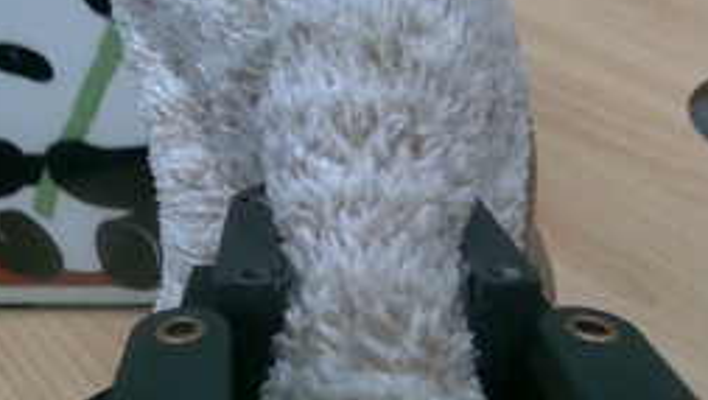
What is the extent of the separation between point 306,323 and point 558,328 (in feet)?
0.101

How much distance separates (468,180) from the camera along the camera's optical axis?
0.296 feet

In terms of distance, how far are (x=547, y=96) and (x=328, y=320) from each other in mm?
253

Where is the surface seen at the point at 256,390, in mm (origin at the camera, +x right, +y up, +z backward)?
(-13, -25, -79)

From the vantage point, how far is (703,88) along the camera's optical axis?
0.293m

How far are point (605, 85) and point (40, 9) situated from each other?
0.248 m

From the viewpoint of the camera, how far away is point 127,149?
0.215 metres

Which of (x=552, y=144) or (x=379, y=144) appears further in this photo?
(x=552, y=144)

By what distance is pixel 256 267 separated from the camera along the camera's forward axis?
7.9cm

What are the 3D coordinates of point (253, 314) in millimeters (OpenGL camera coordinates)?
(-13, -15, -77)

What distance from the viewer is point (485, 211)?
0.306 feet

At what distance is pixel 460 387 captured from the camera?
78 mm

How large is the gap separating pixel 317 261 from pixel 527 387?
1.21 inches

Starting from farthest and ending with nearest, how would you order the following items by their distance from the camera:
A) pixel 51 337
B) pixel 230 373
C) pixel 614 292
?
1. pixel 51 337
2. pixel 614 292
3. pixel 230 373

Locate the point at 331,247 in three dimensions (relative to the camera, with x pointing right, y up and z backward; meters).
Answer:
(-0.003, -0.006, -0.082)

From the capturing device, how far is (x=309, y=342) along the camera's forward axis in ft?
0.257

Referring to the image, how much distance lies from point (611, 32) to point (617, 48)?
0.012m

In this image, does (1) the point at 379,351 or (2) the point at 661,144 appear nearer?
(1) the point at 379,351

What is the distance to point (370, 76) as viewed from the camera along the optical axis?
89mm

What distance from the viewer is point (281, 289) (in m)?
0.080

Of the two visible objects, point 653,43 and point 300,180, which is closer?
point 300,180

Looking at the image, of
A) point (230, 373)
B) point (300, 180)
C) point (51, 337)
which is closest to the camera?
point (230, 373)

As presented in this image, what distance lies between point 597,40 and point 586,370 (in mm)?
287
